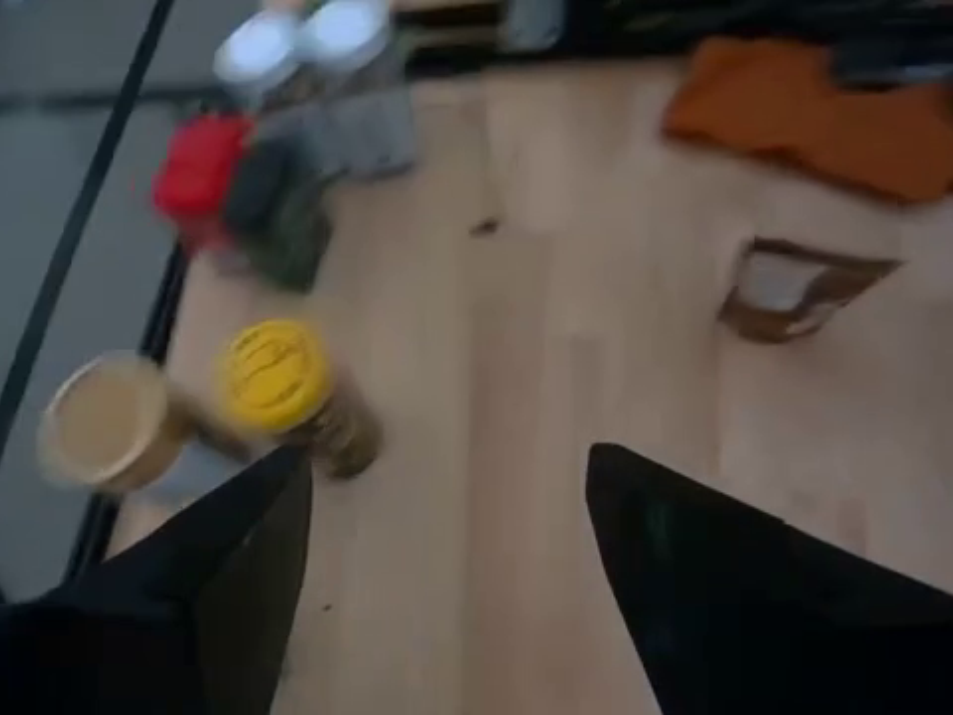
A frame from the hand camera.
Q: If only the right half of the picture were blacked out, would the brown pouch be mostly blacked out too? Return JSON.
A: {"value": "yes"}
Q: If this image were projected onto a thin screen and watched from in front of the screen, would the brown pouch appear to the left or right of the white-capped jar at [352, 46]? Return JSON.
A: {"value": "right"}
